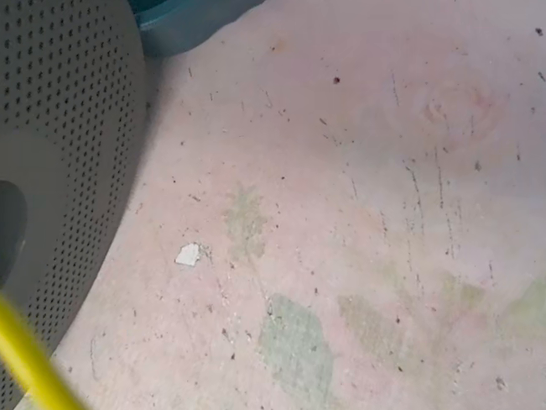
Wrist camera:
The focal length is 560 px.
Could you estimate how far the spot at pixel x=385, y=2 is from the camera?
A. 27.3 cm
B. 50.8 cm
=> A
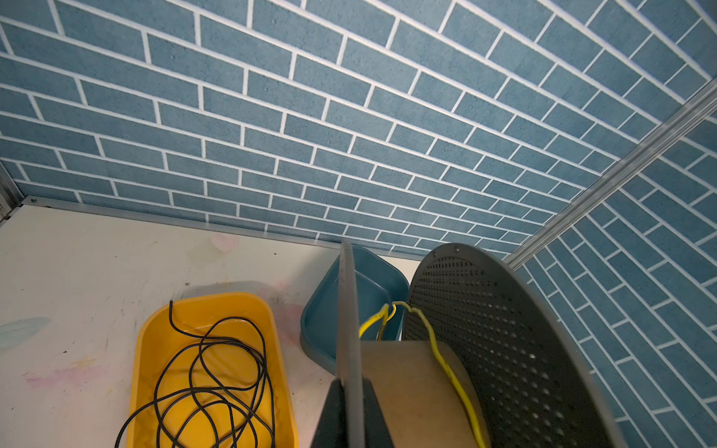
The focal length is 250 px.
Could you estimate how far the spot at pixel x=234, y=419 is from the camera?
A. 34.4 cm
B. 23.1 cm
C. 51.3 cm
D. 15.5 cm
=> A
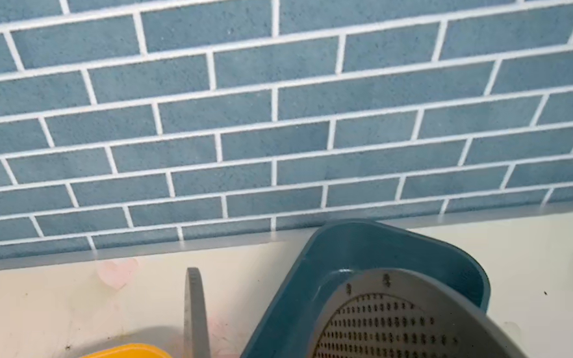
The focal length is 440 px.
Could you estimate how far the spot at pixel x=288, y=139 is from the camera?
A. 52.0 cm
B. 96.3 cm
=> A
